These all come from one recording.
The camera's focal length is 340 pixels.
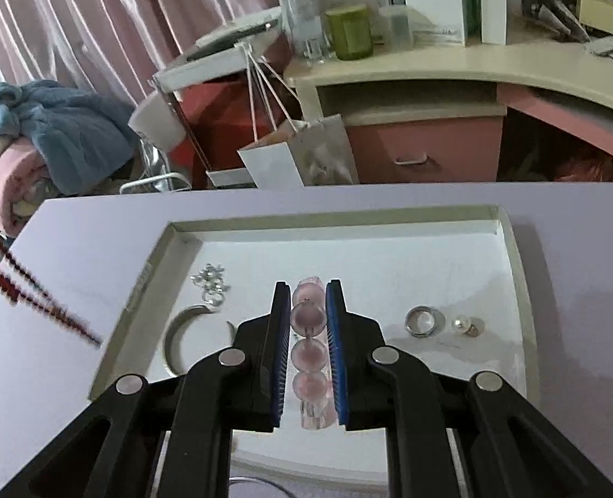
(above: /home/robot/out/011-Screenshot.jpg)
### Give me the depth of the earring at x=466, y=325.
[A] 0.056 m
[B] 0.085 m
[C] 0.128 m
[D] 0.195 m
D

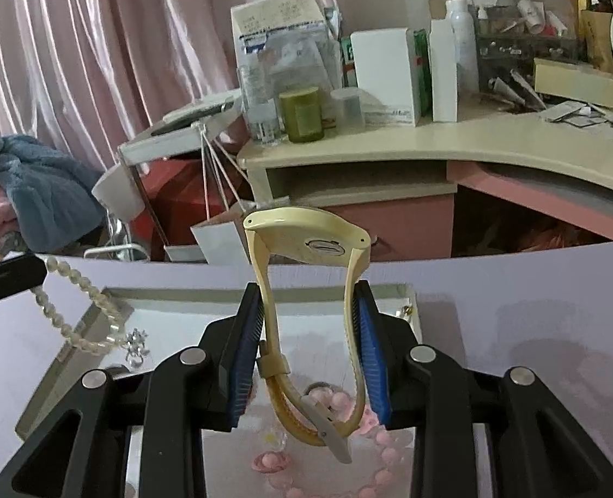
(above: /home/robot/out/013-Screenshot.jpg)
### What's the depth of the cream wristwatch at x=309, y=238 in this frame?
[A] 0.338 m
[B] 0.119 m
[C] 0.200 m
B

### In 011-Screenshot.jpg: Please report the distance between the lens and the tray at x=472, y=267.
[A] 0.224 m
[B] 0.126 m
A

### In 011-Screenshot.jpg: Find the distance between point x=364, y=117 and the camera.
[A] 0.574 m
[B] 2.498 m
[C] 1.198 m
A

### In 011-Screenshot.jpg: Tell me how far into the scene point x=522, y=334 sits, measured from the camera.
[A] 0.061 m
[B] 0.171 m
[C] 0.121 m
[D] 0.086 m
B

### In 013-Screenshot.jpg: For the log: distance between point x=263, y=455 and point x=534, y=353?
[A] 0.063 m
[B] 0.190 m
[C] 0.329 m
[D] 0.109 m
B

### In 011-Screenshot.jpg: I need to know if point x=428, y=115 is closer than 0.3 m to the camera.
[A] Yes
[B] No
B

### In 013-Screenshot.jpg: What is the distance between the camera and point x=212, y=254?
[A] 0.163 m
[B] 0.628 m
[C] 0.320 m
B

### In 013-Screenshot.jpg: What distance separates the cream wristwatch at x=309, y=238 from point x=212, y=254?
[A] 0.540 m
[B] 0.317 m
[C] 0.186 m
A

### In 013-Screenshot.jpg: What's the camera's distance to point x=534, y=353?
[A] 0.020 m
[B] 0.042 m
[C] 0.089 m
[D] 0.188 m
D

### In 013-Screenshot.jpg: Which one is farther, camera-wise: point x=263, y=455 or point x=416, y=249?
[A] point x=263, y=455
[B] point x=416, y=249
B

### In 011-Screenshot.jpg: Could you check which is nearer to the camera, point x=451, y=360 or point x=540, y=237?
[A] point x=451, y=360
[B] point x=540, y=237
A

